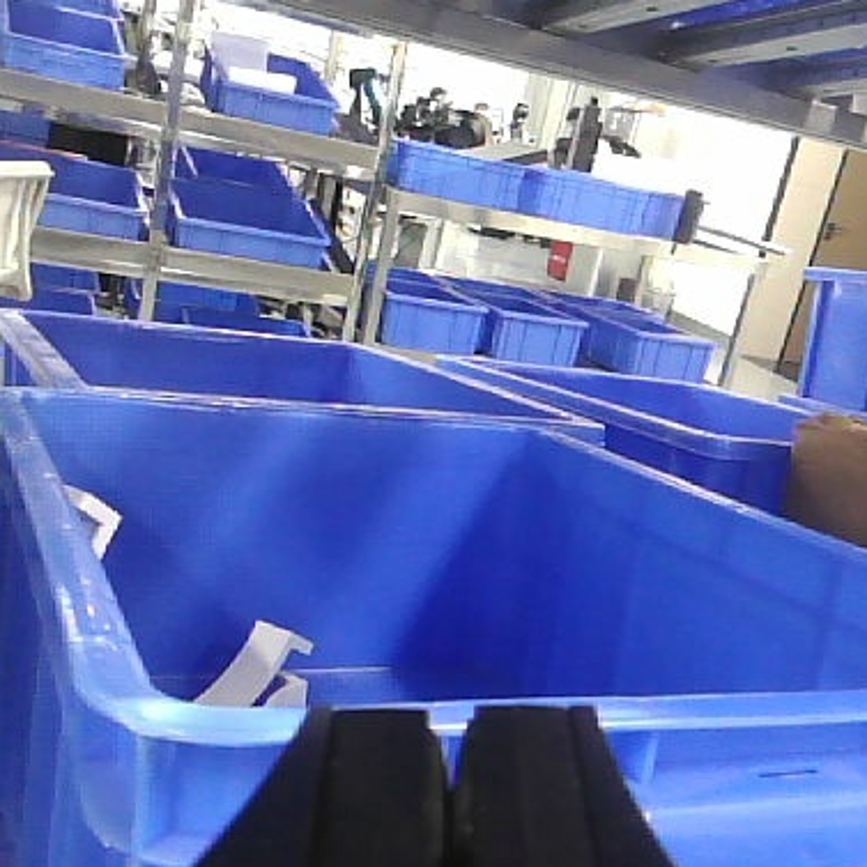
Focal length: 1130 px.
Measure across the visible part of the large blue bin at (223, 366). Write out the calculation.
Actual size ≈ 38.5 cm
Opposite edges: (5, 345), (525, 397)
Apparent size = √((525 - 5)² + (397 - 345)²) = 523 px
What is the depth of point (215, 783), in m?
0.23
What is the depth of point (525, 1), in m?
1.06
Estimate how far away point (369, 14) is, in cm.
102.6
